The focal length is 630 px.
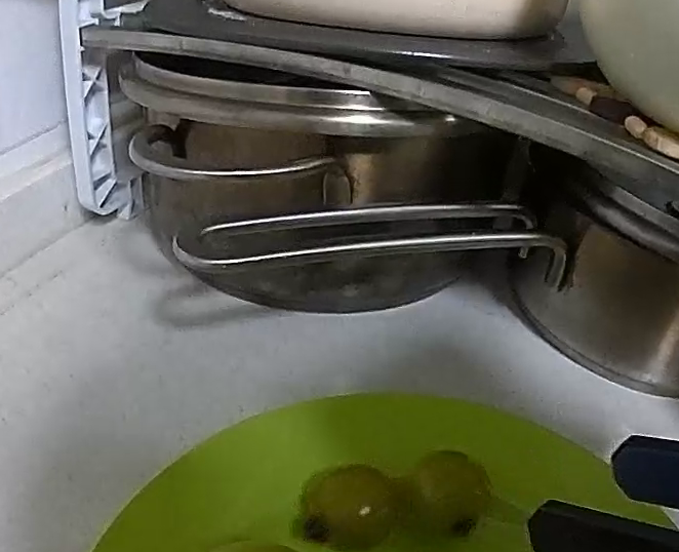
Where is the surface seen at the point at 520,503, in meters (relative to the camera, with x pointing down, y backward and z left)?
(0.080, -0.210, -0.066)

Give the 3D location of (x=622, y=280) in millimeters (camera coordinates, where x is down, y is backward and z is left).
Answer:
(-3, -263, -124)

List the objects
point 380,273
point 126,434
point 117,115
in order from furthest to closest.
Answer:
1. point 117,115
2. point 380,273
3. point 126,434

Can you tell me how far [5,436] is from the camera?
0.232 meters

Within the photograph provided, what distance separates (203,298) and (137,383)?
0.066 meters

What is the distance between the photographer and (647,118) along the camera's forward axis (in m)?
0.212

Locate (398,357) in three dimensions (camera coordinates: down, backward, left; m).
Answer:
(0.037, -0.289, -0.027)

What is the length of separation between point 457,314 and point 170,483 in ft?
0.583

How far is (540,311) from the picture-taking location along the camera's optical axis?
305mm

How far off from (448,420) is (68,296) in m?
0.206

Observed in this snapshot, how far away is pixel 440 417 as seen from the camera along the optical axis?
232mm

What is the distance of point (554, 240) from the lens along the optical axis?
27.0 centimetres

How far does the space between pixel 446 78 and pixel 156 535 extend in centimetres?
19.0

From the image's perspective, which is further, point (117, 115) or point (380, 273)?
point (117, 115)

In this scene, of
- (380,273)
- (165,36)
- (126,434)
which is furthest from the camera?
(380,273)

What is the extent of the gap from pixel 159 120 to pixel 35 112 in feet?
0.369

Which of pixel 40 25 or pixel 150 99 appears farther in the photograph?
pixel 40 25

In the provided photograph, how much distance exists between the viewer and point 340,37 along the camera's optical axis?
24.2 centimetres

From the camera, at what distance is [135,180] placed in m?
0.363

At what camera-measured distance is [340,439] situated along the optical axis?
22.3cm

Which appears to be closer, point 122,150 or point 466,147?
point 466,147

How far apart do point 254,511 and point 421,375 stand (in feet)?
0.358

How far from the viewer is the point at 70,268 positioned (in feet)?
1.090
